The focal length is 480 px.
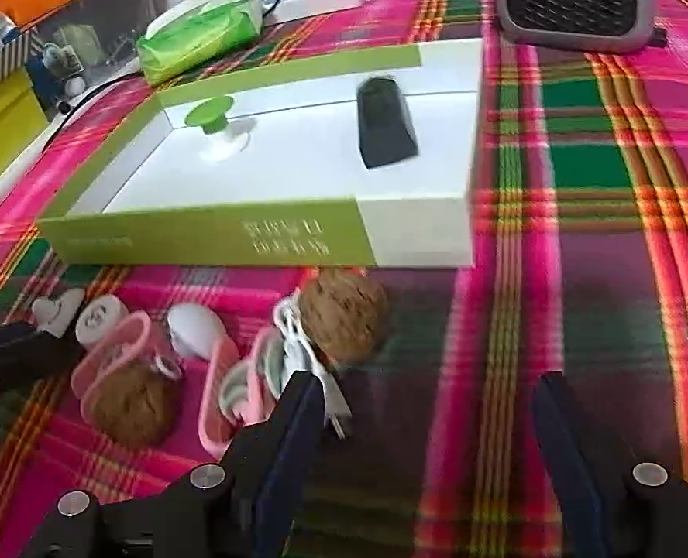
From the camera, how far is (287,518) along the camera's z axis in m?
0.08

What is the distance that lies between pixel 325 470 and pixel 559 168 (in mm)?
165

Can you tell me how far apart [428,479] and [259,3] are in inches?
19.71

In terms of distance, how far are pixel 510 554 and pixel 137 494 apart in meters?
0.12

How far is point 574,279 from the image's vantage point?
0.16 m

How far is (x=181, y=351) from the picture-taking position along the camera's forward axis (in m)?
0.17

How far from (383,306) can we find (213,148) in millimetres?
187

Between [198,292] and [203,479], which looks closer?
[203,479]

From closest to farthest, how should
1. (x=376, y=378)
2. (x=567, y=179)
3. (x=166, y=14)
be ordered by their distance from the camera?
(x=376, y=378) < (x=567, y=179) < (x=166, y=14)

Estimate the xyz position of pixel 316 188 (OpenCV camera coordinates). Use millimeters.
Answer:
(-14, -45, 234)

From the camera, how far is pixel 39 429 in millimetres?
180

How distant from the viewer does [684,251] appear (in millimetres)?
149

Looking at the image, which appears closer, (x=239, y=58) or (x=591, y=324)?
(x=591, y=324)

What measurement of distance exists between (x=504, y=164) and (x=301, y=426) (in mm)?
164

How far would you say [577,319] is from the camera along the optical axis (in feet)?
0.48

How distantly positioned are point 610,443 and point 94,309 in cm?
20.1

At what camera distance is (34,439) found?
177 mm

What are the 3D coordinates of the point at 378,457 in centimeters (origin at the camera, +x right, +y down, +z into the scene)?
(0.9, 5.3, 13.6)

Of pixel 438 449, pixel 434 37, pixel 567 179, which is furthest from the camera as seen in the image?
pixel 434 37

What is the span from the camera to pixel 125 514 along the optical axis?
7.5cm

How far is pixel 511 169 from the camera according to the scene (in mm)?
208

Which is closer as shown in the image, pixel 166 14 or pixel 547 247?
pixel 547 247

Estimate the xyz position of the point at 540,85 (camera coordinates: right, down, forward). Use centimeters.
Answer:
(11.7, -11.9, 25.6)
